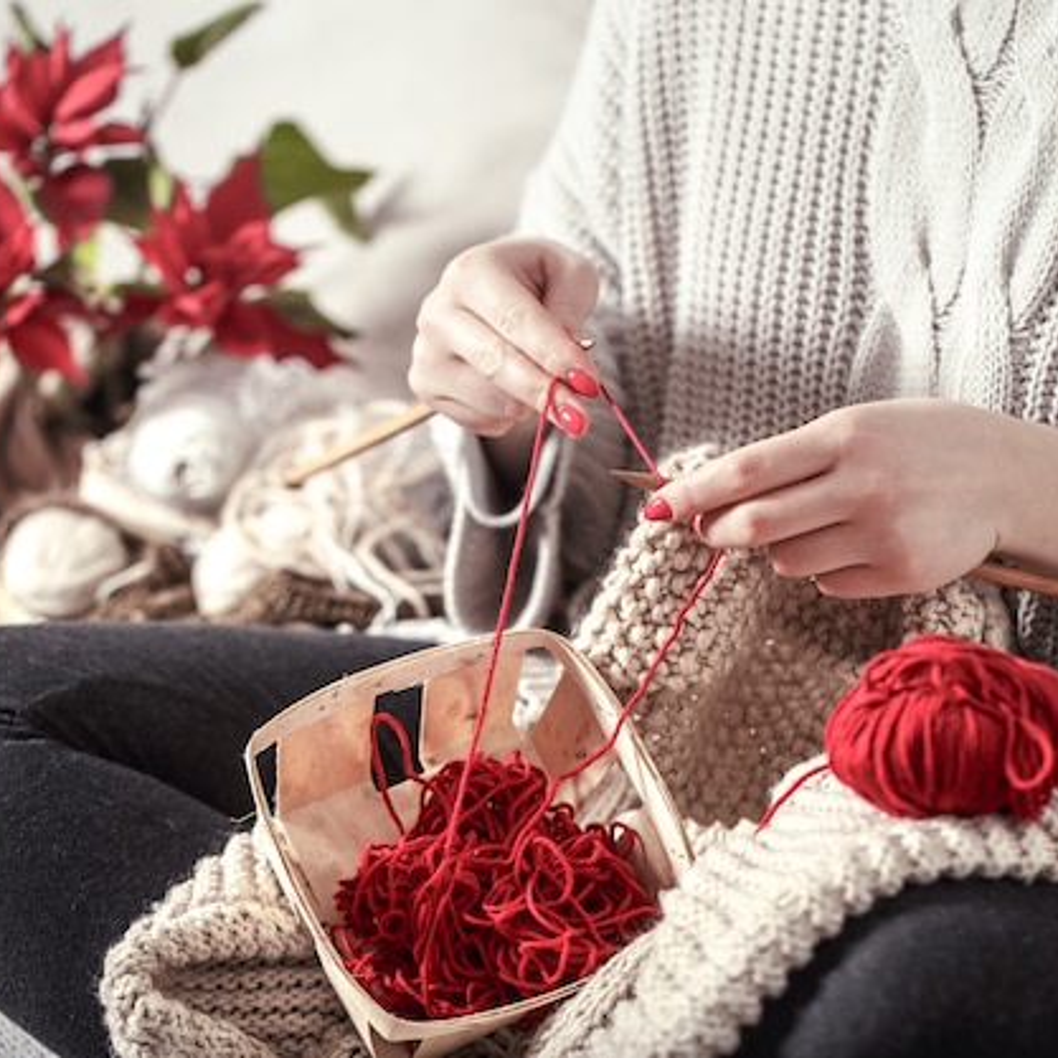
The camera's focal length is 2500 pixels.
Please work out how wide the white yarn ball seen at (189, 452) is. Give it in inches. 3.0in.
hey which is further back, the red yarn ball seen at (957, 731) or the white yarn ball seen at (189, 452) The white yarn ball.
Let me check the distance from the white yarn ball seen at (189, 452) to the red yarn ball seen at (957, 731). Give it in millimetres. 830mm.
